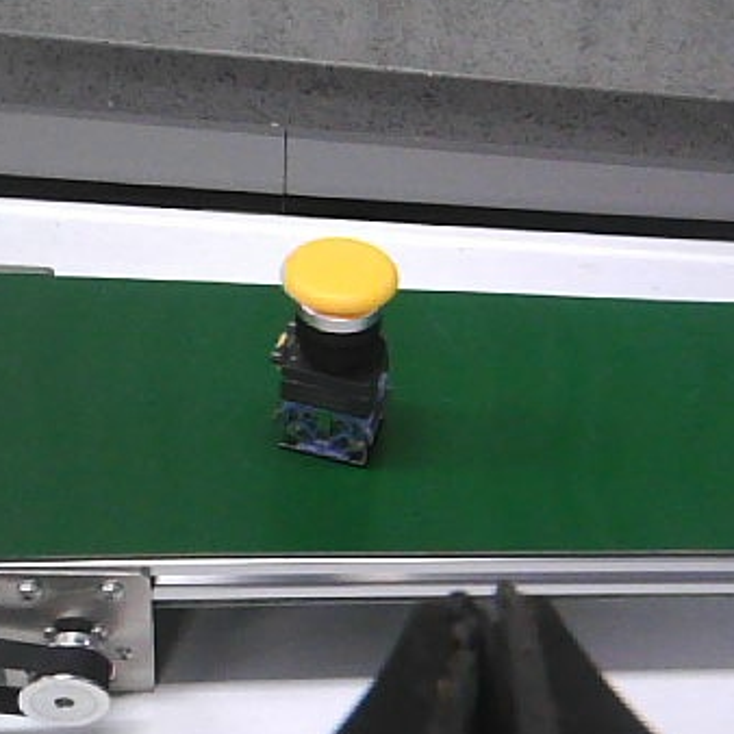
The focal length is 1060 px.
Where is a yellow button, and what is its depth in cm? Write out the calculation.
Pixel: (339, 276)
Edges: (283, 277), (396, 277)
Size in pixels = 396 − 283 = 113 px
Actual size ≈ 3.6 cm
Distance from the camera = focal length × actual size / size in pixels = 1060 × 3.6 / 113 = 33.8 cm
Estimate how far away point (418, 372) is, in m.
0.425
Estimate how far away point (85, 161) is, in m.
0.587
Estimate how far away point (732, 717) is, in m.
0.413
